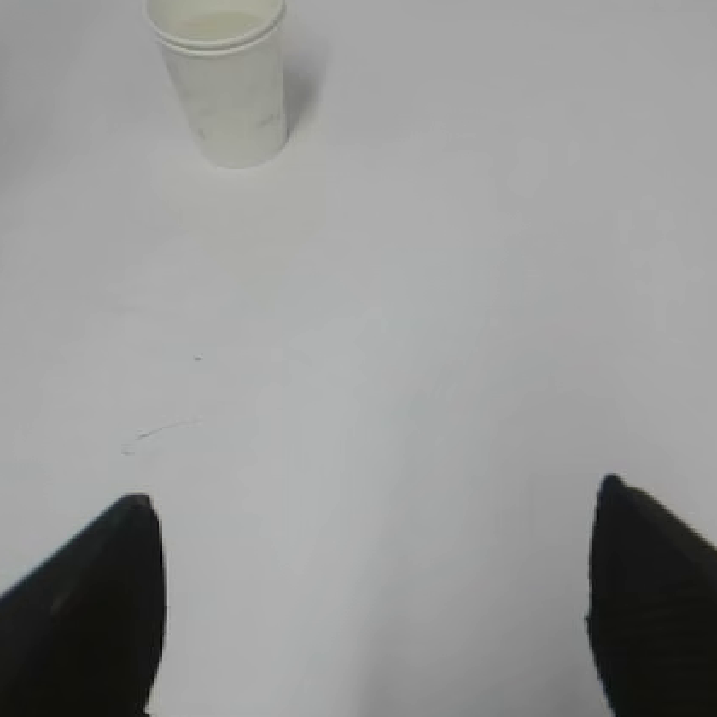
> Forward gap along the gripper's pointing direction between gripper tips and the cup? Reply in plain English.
Measured along the approach axis, the fingertips are short of the cup by 0.377 meters.
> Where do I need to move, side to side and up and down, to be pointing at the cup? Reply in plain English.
The horizontal and vertical correction to target the cup is 0.075 meters left and 0.049 meters up.
